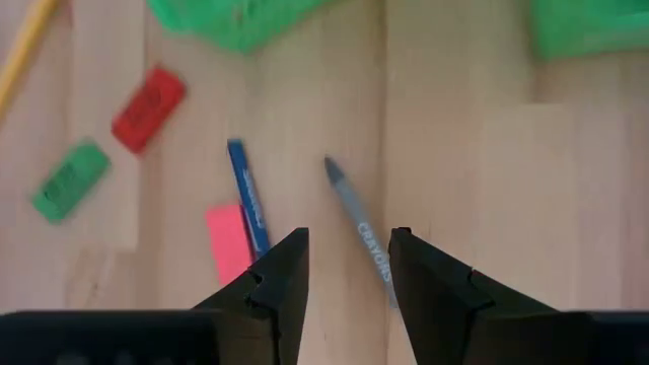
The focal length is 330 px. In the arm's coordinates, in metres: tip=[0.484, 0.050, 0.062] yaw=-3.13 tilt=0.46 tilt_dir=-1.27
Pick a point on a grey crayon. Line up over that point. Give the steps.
Grey crayon: pixel (339, 181)
Where the gripper would land: (359, 230)
Offset right in the image ≈ -0.011 m
Offset up in the image ≈ 0.025 m
Image right, in the arm's axes = (cos(yaw), sin(yaw)) = (cos(-3.13), sin(-3.13)) = (-1.000, -0.012)
Image up, in the arm's axes = (-sin(yaw), cos(yaw)) = (0.012, -1.000)
Move = offset right × image right + offset up × image up = -0.011 × (-1.000, -0.012) + 0.025 × (0.012, -1.000) = (0.011, -0.025) m
New position = tip + move = (0.484, 0.050) + (0.011, -0.025) = (0.495, 0.025) m
Length of the move = √(0.011² + (-0.025)²) = 0.027 m
Already lined up (within 0.02 m)? 0.027 ≥ 0.02, so no
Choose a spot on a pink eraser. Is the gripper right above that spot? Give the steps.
Pink eraser: pixel (224, 217)
Where the gripper would land: (359, 230)
Offset right in the image ≈ -0.073 m
Offset up in the image ≈ 0.007 m
Image right, in the arm's axes = (cos(yaw), sin(yaw)) = (cos(-3.13), sin(-3.13)) = (-1.000, -0.012)
Image up, in the arm's axes = (-sin(yaw), cos(yaw)) = (0.012, -1.000)
Move = offset right × image right + offset up × image up = -0.073 × (-1.000, -0.012) + 0.007 × (0.012, -1.000) = (0.073, -0.006) m
New position = tip + move = (0.484, 0.050) + (0.073, -0.006) = (0.557, 0.044) m
Length of the move = √(0.073² + (-0.006)²) = 0.073 m
Lined up (within 0.02 m)? 0.073 ≥ 0.02, so no
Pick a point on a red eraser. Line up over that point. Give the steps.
Red eraser: pixel (158, 96)
Where the gripper would land: (359, 230)
Offset right in the image ≈ -0.110 m
Offset up in the image ≈ 0.073 m
Image right, in the arm's axes = (cos(yaw), sin(yaw)) = (cos(-3.13), sin(-3.13)) = (-1.000, -0.012)
Image up, in the arm's axes = (-sin(yaw), cos(yaw)) = (0.012, -1.000)
Move = offset right × image right + offset up × image up = -0.110 × (-1.000, -0.012) + 0.073 × (0.012, -1.000) = (0.111, -0.072) m
New position = tip + move = (0.484, 0.050) + (0.111, -0.072) = (0.595, -0.022) m
Length of the move = √(0.111² + (-0.072)²) = 0.132 m
Already lined up (within 0.02 m)? 0.132 ≥ 0.02, so no
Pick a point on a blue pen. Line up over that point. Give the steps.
Blue pen: pixel (235, 145)
Where the gripper would land: (359, 230)
Offset right in the image ≈ -0.065 m
Offset up in the image ≈ 0.045 m
Image right, in the arm's axes = (cos(yaw), sin(yaw)) = (cos(-3.13), sin(-3.13)) = (-1.000, -0.012)
Image up, in the arm's axes = (-sin(yaw), cos(yaw)) = (0.012, -1.000)
Move = offset right × image right + offset up × image up = -0.065 × (-1.000, -0.012) + 0.045 × (0.012, -1.000) = (0.066, -0.044) m
New position = tip + move = (0.484, 0.050) + (0.066, -0.044) = (0.550, 0.006) m
Length of the move = √(0.066² + (-0.044)²) = 0.079 m
Already lined up (within 0.02 m)? 0.079 ≥ 0.02, so no
